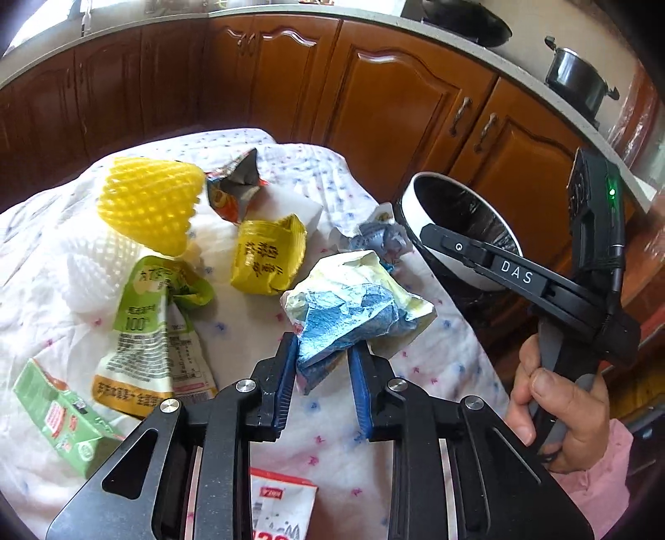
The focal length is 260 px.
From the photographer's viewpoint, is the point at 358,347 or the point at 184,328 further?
the point at 184,328

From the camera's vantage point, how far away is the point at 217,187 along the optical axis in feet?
0.570

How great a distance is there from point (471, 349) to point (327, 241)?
169 mm

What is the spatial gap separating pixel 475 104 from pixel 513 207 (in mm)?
257

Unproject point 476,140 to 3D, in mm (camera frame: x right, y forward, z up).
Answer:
(359, 451, 304)

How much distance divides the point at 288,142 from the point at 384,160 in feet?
1.315

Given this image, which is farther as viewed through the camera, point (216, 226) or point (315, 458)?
point (216, 226)

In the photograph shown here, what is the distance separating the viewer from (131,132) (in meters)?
0.927

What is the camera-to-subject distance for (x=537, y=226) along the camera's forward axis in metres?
0.439

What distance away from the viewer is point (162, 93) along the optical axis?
90.2 cm

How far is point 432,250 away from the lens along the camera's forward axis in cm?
26.1

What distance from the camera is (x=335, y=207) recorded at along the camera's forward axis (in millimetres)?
275

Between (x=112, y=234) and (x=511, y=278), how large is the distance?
9.16 inches

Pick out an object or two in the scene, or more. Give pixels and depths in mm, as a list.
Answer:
- yellow packet (264, 260): 158 mm
- green-and-white pouch (150, 328): 130 mm

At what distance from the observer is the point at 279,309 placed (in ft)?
0.617

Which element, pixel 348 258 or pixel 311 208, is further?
pixel 311 208

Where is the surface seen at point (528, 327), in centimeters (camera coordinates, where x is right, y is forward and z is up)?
(62.1, 56.3, -16.4)

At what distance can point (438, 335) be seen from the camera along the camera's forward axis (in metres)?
0.202
